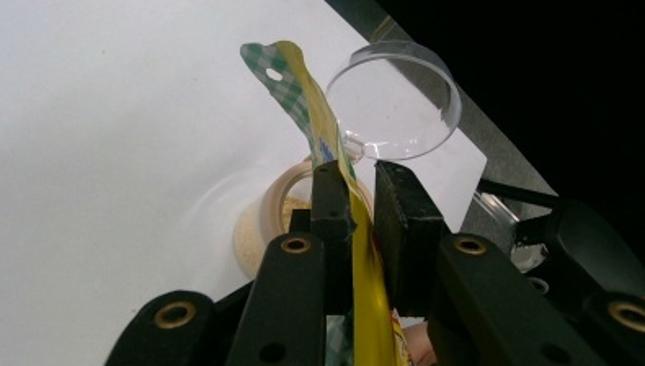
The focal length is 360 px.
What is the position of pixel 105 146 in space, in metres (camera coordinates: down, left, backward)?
(-0.028, 0.165, -0.269)

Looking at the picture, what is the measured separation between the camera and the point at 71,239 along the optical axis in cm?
24.1

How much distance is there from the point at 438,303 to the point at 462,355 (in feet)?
0.04

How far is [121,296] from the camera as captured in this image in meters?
0.24

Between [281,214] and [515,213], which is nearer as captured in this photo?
[281,214]

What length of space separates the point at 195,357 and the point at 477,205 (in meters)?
1.60

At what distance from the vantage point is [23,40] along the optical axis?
10.49 inches

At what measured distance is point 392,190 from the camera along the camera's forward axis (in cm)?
9.2

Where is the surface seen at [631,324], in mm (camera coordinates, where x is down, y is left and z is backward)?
(23, -51, -58)

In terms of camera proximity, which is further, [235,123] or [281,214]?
[235,123]

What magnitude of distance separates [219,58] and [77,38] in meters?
0.11

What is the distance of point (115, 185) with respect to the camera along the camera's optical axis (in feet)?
0.87

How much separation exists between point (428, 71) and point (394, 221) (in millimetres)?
128

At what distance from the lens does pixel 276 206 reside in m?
0.22

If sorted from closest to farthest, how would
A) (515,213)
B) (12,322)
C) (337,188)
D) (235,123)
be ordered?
(337,188) < (12,322) < (235,123) < (515,213)

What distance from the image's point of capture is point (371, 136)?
23.3 cm

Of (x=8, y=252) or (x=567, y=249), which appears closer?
(x=8, y=252)

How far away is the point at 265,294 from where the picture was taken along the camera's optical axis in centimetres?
6.0

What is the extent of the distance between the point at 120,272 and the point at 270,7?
29.8 centimetres

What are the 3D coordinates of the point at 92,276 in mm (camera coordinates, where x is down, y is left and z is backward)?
(64, 157, -241)

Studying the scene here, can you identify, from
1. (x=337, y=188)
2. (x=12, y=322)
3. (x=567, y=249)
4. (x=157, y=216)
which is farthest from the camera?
(x=567, y=249)

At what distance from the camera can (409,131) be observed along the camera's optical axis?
22.4cm

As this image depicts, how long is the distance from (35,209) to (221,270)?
13.1cm
